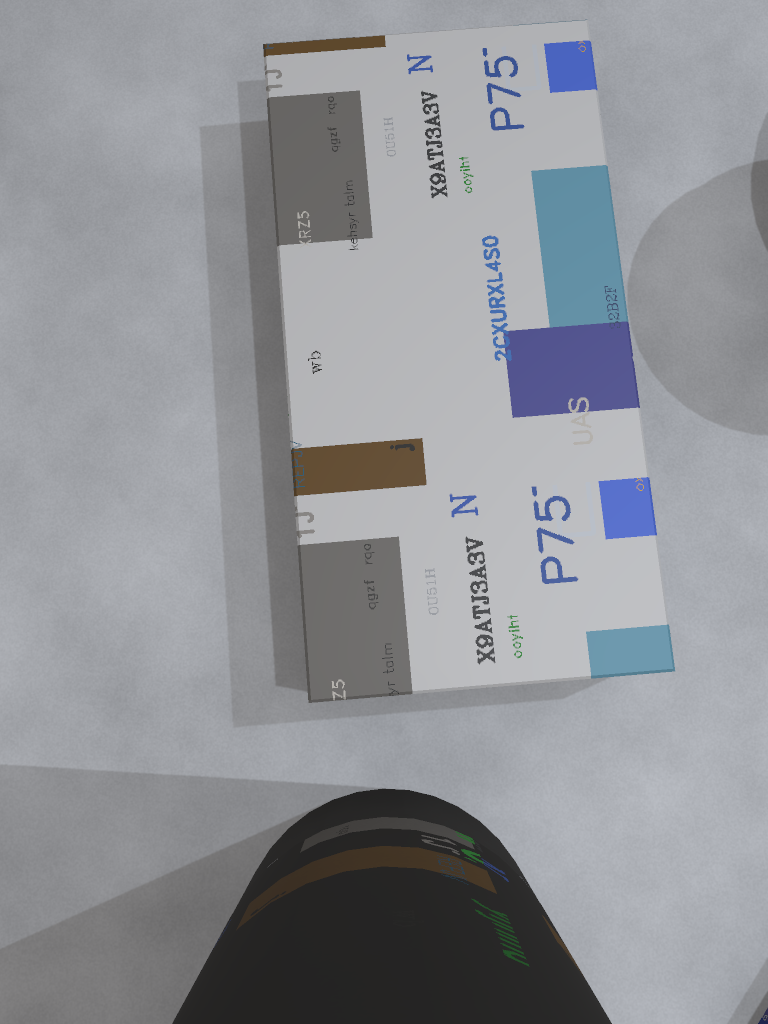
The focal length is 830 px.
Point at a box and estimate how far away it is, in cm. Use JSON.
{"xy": [459, 366], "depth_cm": 22.9}
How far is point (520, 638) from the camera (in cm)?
21.8
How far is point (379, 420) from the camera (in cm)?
22.6
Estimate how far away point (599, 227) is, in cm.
23.5
